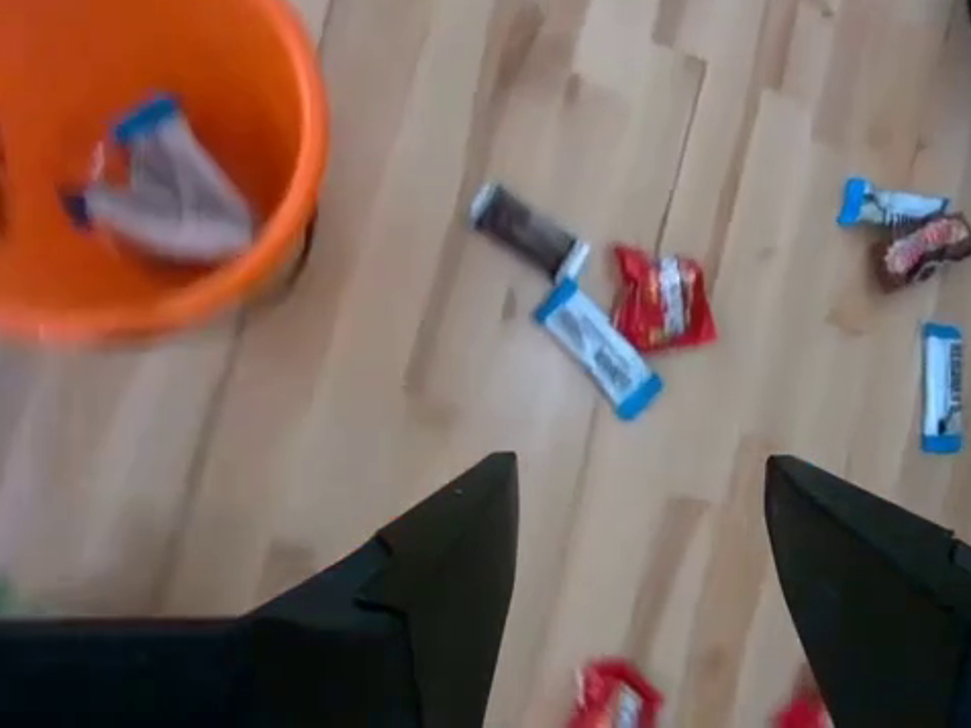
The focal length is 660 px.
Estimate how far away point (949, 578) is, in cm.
6.6
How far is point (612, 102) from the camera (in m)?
0.424
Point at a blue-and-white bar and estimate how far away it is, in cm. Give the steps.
Position in the image: (170, 182)
Opposite edges: (108, 133), (198, 263)
Apparent span = sqrt((198 - 108)^2 + (263 - 133)^2) = 158 px
Physical span ≈ 7.3 cm
Depth = focal length * physical span / apparent span = 660 * 7.3 / 158 = 30.5 cm
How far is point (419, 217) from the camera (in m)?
0.389
